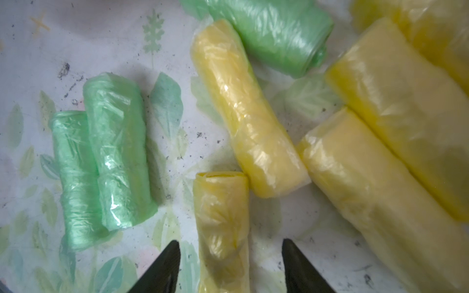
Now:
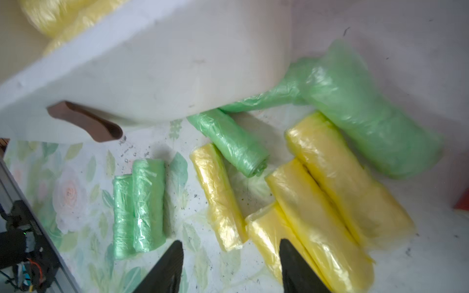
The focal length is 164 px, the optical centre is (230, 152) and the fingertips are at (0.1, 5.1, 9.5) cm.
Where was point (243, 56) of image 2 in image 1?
out of view
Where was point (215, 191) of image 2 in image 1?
[248, 97]
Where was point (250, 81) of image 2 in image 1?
out of view
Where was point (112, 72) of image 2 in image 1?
out of view
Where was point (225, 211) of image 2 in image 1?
[270, 129]
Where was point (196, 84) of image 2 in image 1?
out of view
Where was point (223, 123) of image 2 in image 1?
out of view
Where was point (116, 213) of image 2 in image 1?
[64, 175]
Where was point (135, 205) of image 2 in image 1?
[98, 155]
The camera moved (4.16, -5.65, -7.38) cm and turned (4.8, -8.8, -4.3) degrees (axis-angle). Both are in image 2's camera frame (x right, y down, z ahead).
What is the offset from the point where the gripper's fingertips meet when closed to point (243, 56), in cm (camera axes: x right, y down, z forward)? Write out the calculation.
Match in image 1: out of view, so can't triangulate
Depth ~ 7.9 cm
Right of the camera ~ 0.6 cm
Down from the camera ~ -4.3 cm
Offset = (right, down, depth) - fingertips = (0.6, -4.3, 7.9) - (0.1, 5.1, 9.5) = (0.5, -9.4, -1.6) cm
Would the fingertips close on that exact spot? no
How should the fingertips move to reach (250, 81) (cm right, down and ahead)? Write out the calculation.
Match in image 1: out of view, so can't triangulate
Depth ~ 10.0 cm
Right of the camera ~ 1.2 cm
Down from the camera ~ -4.0 cm
Offset = (right, down, depth) - fingertips = (1.2, -4.0, 10.0) - (0.1, 5.1, 9.5) = (1.1, -9.1, 0.5) cm
Would the fingertips close on that exact spot? no
